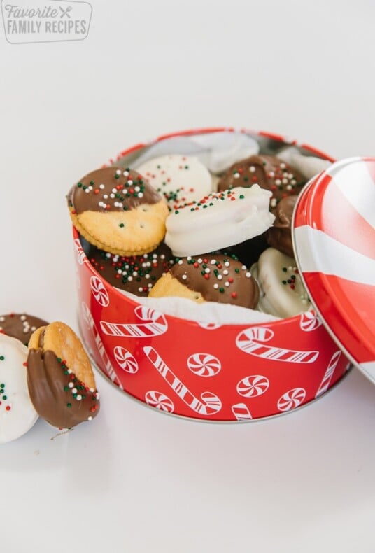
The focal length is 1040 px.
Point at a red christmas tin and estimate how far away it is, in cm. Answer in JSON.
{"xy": [207, 347], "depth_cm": 49.4}
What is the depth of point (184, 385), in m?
0.519
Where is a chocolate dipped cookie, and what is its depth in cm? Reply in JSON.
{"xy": [209, 281], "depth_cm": 50.7}
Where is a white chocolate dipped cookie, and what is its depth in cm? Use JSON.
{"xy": [219, 220], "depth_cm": 51.6}
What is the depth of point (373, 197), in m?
0.535
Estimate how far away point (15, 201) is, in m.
0.663
